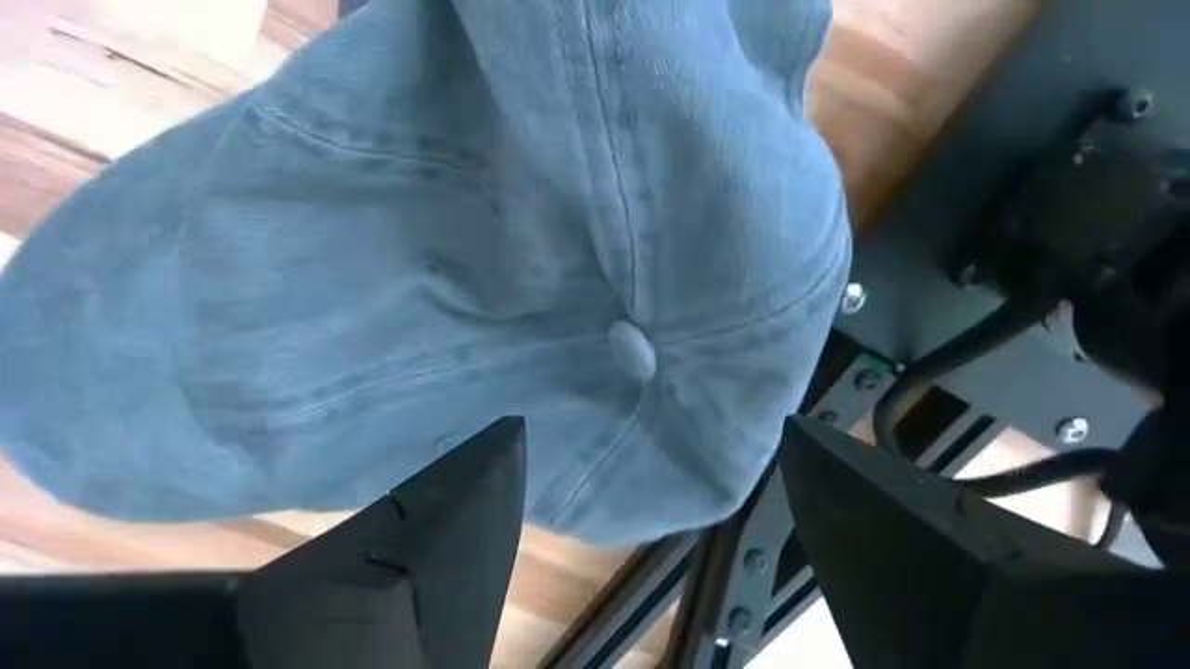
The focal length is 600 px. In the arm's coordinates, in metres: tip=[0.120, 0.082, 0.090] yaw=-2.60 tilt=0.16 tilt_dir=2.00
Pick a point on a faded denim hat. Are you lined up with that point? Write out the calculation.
Faded denim hat: pixel (497, 222)
Spot straight below the gripper: (653, 324)
Error right in the picture ≈ -0.040 m
Error up in the picture ≈ 0.019 m
Picture right, in the arm's axes = (cos(yaw), sin(yaw)) = (cos(-2.60), sin(-2.60)) = (-0.857, -0.516)
Picture up, in the arm's axes = (-sin(yaw), cos(yaw)) = (0.516, -0.857)
Move = error right × picture right + error up × picture up = -0.040 × (-0.857, -0.516) + 0.019 × (0.516, -0.857) = (0.044, 0.004) m
Goal = tip + move = (0.120, 0.082) + (0.044, 0.004) = (0.164, 0.086) m
Length of the move = √(0.044² + 0.004²) = 0.044 m
Lined up (within 0.02 m)? 0.044 ≥ 0.02, so no
